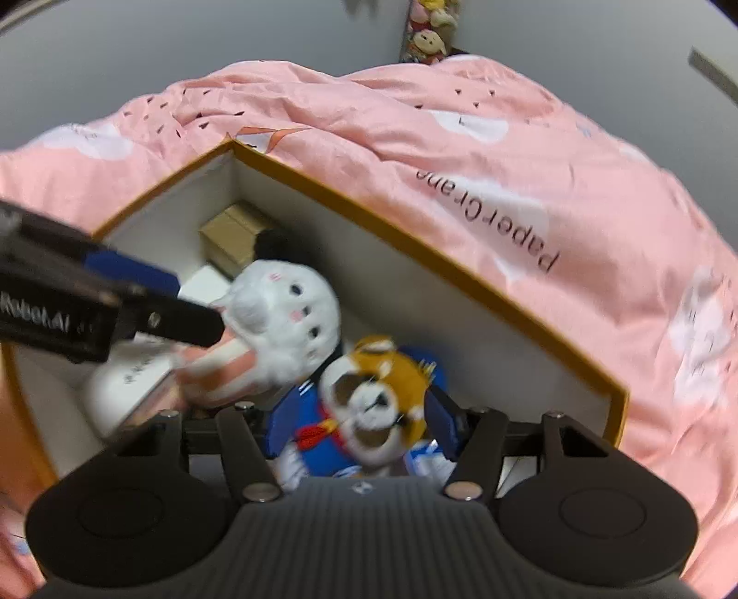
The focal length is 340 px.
Question: Estimate depth: the spot at pixel (500, 129). Measure in centimeters.
Answer: 40.8

Question: Which is closer to the camera if you compare the pink duvet seen at (461, 152) and the spot at pixel (249, 164)?
Answer: spot at pixel (249, 164)

Question: From the pink duvet seen at (461, 152), how far is the spot at pixel (249, 164)? Measure in centimeters.
Answer: 26.0

Question: What distance is the spot at pixel (133, 93) from the camera at? Measure in centimeters.
Answer: 84.4

